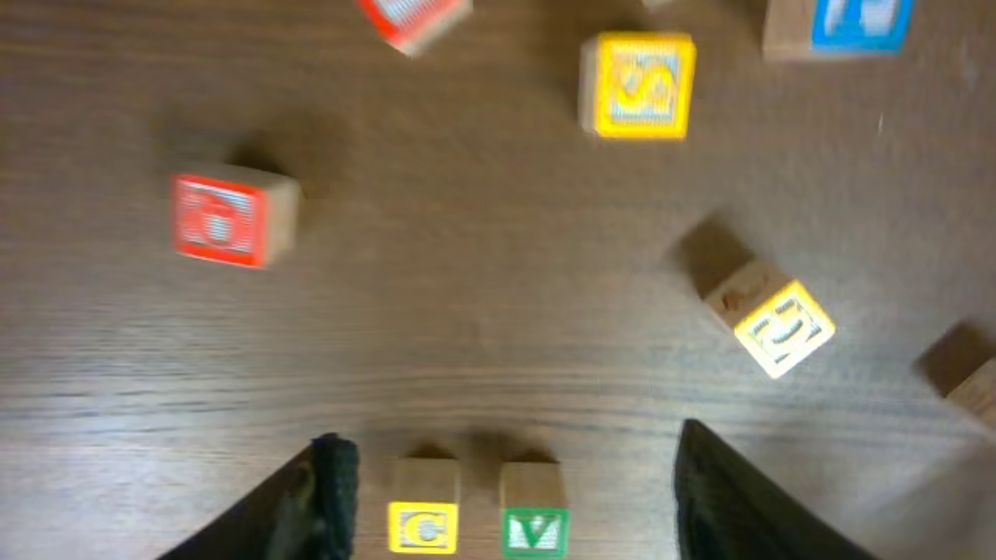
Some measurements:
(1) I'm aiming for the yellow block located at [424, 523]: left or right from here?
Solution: left
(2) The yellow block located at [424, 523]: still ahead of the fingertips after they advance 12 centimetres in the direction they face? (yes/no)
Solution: no
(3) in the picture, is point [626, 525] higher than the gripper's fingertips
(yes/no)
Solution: no
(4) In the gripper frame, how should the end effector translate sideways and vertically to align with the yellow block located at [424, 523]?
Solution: left: 3.2 centimetres / down: 12.0 centimetres
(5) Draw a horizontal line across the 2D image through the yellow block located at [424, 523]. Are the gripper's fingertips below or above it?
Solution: above
